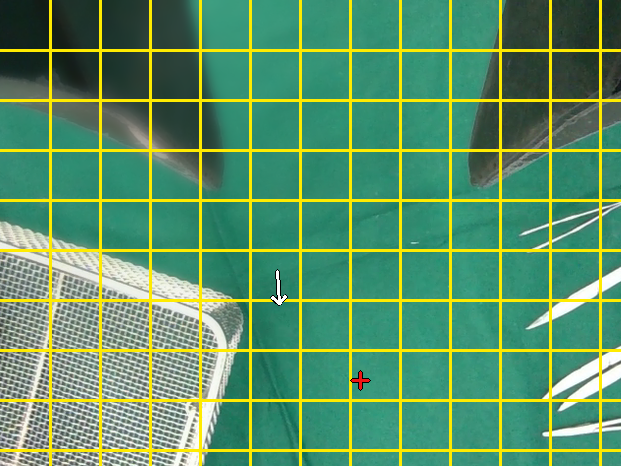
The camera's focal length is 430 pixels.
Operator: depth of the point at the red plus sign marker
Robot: 14.3 inches.
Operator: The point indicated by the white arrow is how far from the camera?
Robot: 14.2 inches.
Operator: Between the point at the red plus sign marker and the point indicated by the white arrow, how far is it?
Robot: 3.8 inches.
